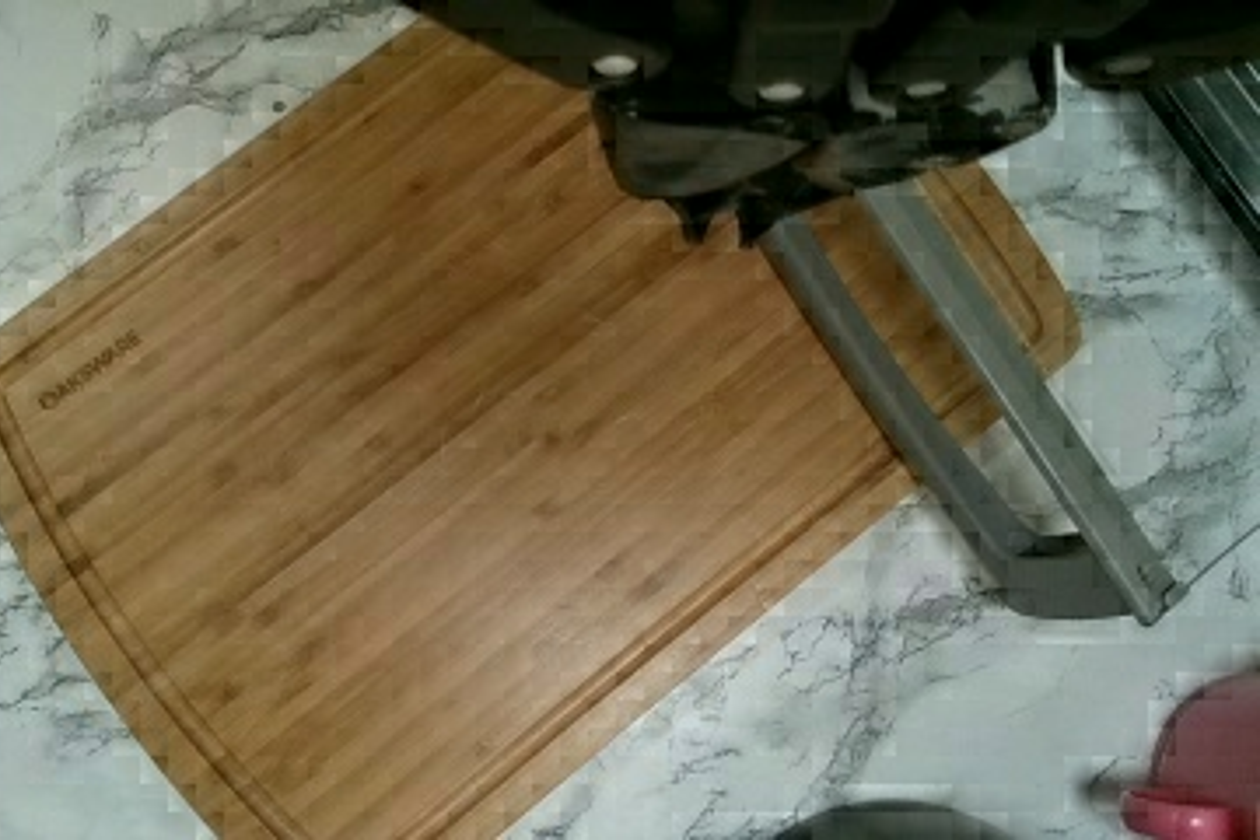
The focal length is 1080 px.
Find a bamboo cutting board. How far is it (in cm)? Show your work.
Location: (477, 491)
Endpoints: (107, 686), (694, 249)
Size in the image = √((694 - 107)² + (686 - 249)²) = 732 px
Actual size ≈ 30.3 cm
Depth = focal length × actual size / size in the image = 1080 × 30.3 / 732 = 44.7 cm
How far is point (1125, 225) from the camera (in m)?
0.481
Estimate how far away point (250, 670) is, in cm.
44.1
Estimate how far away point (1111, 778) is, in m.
0.442
